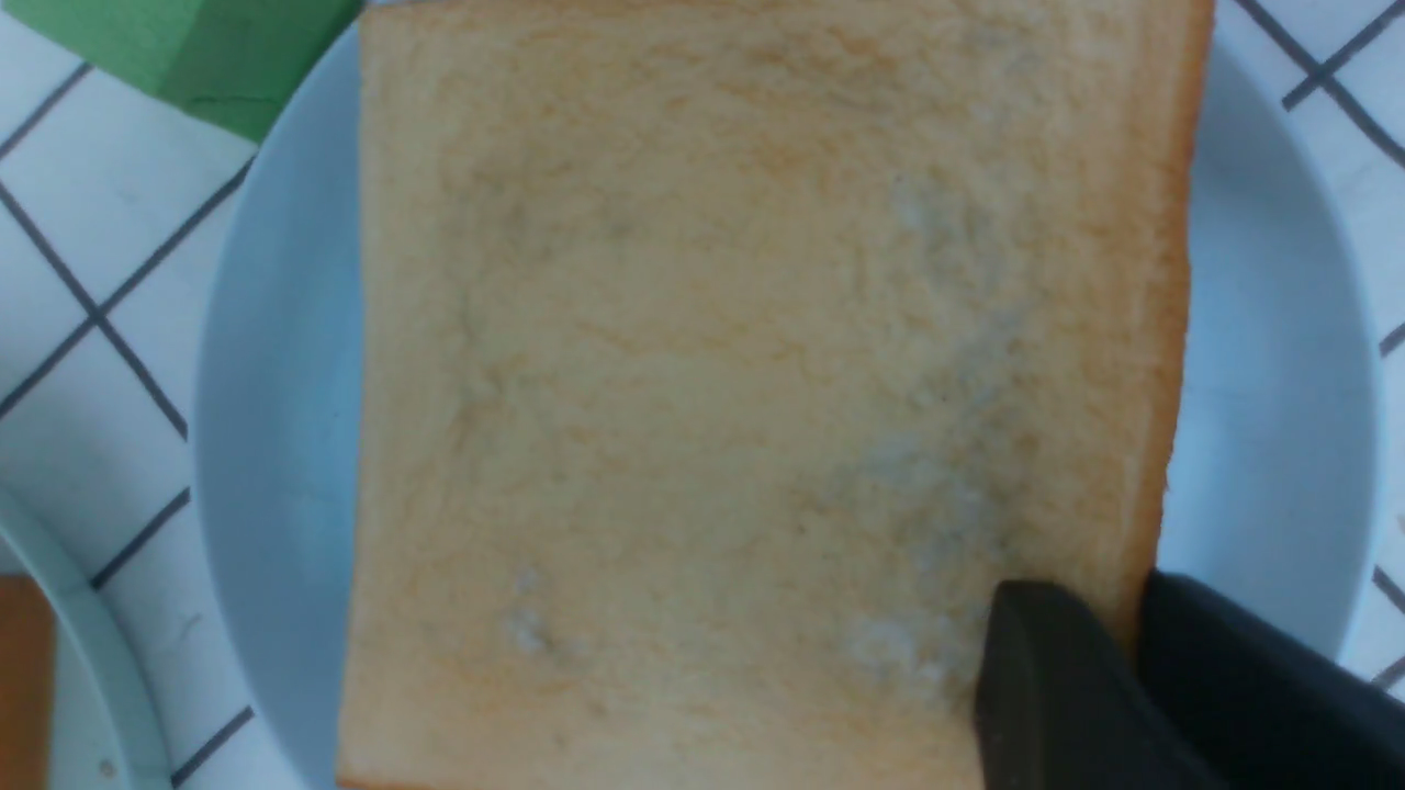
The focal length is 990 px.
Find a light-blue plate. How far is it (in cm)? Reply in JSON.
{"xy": [1263, 329], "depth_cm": 16.4}
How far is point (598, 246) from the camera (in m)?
0.115
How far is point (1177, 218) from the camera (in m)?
0.109
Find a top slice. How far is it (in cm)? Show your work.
Location: (714, 383)
Edge pixels: (363, 395), (1178, 395)
Span in pixels = 1178 - 363 = 815 px
True span: about 9.5 cm
Depth = focal length * true span / span in pixels = 990 * 9.5 / 815 = 11.5 cm
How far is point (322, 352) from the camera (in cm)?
17.8
